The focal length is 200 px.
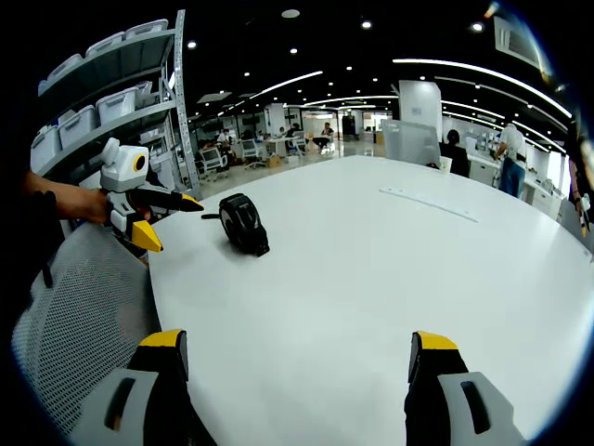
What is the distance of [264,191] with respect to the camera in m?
0.572

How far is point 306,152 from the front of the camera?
4976mm

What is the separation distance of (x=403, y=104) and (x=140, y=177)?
5527 millimetres

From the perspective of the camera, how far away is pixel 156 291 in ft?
0.779

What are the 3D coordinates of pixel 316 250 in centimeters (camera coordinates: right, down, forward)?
(2.4, 2.1, 29.9)

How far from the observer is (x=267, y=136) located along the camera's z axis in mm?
4896

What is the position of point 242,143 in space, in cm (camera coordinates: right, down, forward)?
(-142.4, -229.1, 431.7)

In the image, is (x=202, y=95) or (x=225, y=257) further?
(x=202, y=95)

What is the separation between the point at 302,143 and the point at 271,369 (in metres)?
5.449

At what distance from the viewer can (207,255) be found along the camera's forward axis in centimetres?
31.2

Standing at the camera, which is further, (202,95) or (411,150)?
(202,95)

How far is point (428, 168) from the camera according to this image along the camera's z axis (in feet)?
2.601

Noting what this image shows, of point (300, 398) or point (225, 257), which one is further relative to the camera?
point (225, 257)

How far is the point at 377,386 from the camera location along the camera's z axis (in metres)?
0.120

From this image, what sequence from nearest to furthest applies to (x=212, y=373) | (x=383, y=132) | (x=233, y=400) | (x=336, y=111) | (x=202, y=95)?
(x=233, y=400), (x=212, y=373), (x=383, y=132), (x=202, y=95), (x=336, y=111)

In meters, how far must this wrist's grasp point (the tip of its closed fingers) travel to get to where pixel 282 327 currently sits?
0.073

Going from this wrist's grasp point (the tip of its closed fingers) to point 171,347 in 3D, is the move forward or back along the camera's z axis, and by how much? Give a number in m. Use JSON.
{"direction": "back", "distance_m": 0.051}

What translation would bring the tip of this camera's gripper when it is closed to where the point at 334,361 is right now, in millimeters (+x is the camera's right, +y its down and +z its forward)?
(26, 50, 23)

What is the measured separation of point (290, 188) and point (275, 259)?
1.121 feet

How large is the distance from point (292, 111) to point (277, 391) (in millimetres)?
6272

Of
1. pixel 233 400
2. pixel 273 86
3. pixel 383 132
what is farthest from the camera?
pixel 273 86

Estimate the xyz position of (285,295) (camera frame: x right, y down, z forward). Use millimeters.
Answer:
(-18, 70, 225)

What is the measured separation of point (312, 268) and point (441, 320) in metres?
0.179

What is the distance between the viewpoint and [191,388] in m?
0.120

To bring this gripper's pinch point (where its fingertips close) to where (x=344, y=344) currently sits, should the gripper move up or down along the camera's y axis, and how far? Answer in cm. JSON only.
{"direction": "down", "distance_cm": 4.0}

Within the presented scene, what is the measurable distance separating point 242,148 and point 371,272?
4.871 m

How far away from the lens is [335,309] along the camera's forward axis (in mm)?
201
